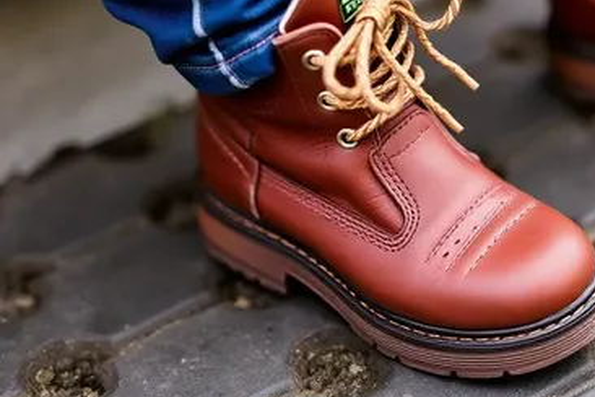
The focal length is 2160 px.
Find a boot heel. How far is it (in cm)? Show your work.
Position in the image: (243, 254)
Edge pixels: (197, 218), (288, 287)
Size in the image = sqrt((288 - 197)^2 + (287 - 218)^2) = 114 px
Real size ≈ 6.7 cm
Depth = focal length * real size / size in the image = 2160 * 6.7 / 114 = 126.9 cm
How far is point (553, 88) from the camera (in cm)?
146.1
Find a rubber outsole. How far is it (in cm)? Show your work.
Position in the image: (394, 327)
Edge pixels: (208, 249), (573, 353)
Size in the image = sqrt((573 - 208)^2 + (353 - 249)^2) = 380 px
Real size ≈ 20.8 cm
Depth = focal length * real size / size in the image = 2160 * 20.8 / 380 = 118.2 cm
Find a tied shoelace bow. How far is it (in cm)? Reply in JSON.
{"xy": [390, 51], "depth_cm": 120.7}
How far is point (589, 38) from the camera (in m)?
1.41
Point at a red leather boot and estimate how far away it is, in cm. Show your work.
Position in the image: (387, 186)
Edge pixels: (277, 39), (530, 368)
Size in the image = sqrt((530 - 277)^2 + (368 - 39)^2) = 415 px
Real size ≈ 22.9 cm
Depth = focal length * real size / size in the image = 2160 * 22.9 / 415 = 119.2 cm
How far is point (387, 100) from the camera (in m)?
1.20
